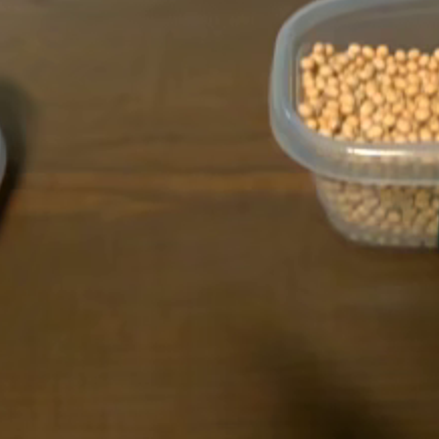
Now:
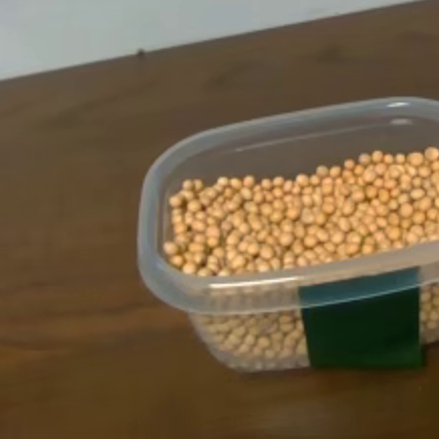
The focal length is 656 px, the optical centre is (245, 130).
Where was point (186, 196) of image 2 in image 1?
[317, 60]
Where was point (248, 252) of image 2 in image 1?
[384, 123]
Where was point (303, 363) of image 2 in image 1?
[429, 243]
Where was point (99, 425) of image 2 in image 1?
[213, 280]
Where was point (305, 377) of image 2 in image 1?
[429, 258]
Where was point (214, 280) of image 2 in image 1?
[353, 146]
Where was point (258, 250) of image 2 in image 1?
[394, 122]
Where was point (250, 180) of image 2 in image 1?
[383, 50]
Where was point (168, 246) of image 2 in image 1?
[302, 108]
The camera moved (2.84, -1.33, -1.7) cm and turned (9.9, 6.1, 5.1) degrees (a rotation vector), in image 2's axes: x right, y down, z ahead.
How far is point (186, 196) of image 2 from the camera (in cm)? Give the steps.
Same point in image 1: (317, 60)
Lens distortion: small
Corrected for the turn = (317, 60) rotated by (-9.9, -6.1, -5.1) degrees = (245, 171)
Parallax in x = 245 - 186 = 59 px
Pixels from centre = 245 - 245 = 0 px
Depth = (focal length * move right - pixels from centre * move ahead) / parallax = (656 * 2.84 - 0 * (-1.7)) / 59 = (1863.04 - 0) / 59 = 1863.04 / 59 = 31.6 cm
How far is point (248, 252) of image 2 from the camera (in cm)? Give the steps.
Same point in image 1: (384, 123)
Lens distortion: small
Corrected for the turn = (384, 123) rotated by (-9.9, -6.1, -5.1) degrees = (317, 227)
Parallax in x = 317 - 248 = 69 px
Pixels from centre = 317 - 245 = 72 px
Depth = (focal length * move right - pixels from centre * move ahead) / parallax = (656 * 2.84 - 72 * (-1.7)) / 69 = (1863.04 - (-122.4)) / 69 = 1985.44 / 69 = 28.8 cm
